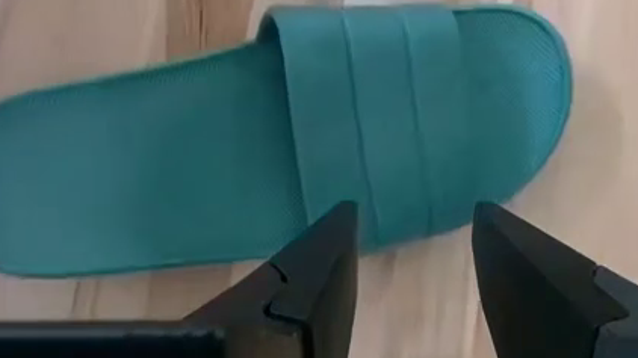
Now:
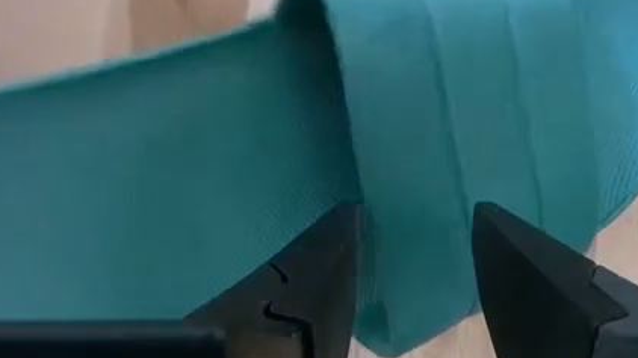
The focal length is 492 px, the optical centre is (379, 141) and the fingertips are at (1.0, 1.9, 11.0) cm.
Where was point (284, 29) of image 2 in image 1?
[263, 49]
